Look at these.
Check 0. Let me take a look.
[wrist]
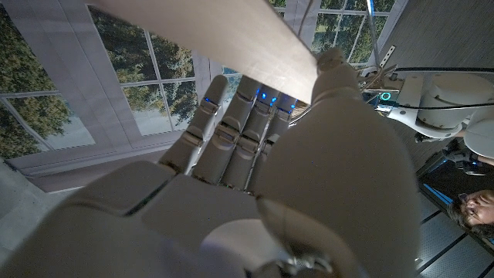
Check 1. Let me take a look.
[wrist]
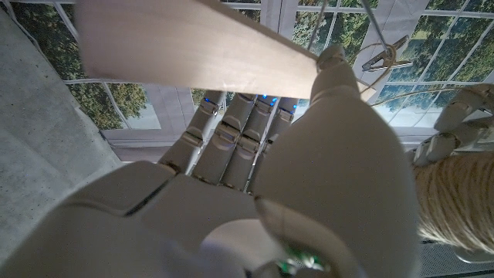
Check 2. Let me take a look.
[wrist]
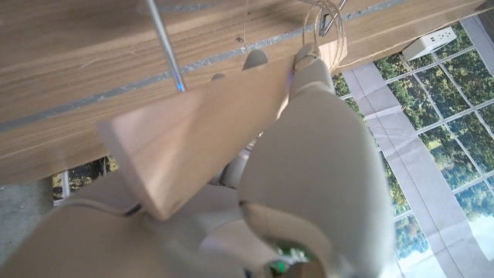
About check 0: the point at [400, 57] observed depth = 164.8 centimeters
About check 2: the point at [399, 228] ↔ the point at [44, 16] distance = 82.9 centimeters
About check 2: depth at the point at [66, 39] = 19.4 centimeters
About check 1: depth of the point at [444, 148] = 16.9 centimeters
